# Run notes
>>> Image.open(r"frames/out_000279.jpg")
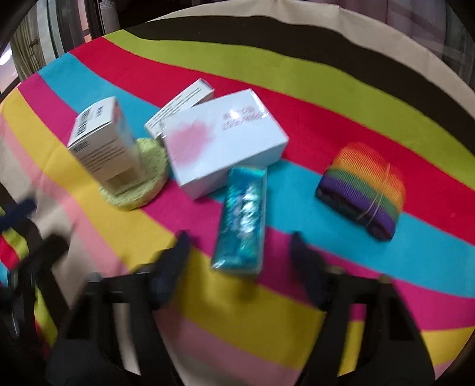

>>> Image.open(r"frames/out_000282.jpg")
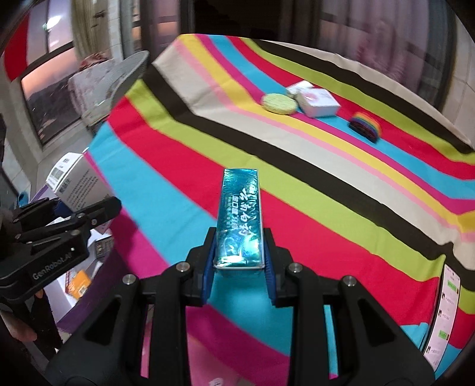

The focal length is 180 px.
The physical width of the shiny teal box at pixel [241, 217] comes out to 26 mm.
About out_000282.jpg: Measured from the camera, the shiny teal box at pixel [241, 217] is 107 mm away.
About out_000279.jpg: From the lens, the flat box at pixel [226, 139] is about 130 mm away.
